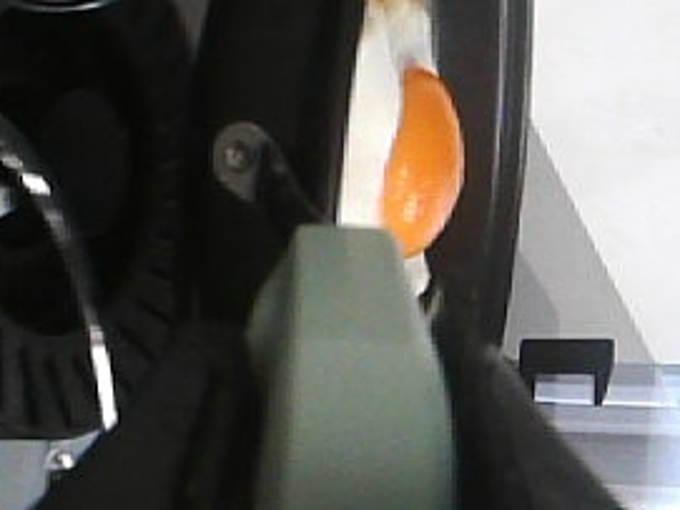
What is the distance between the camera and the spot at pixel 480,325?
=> 362 mm
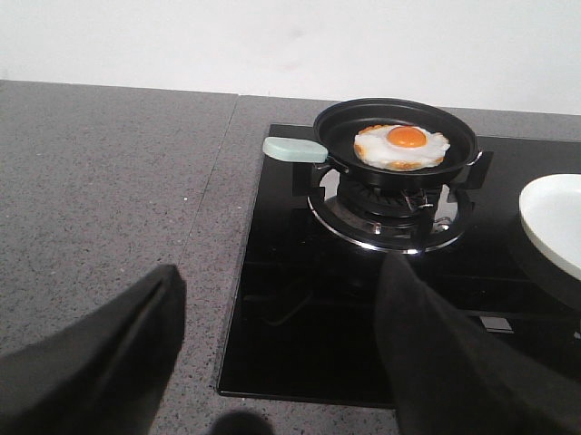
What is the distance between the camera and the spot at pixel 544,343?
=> 360 mm
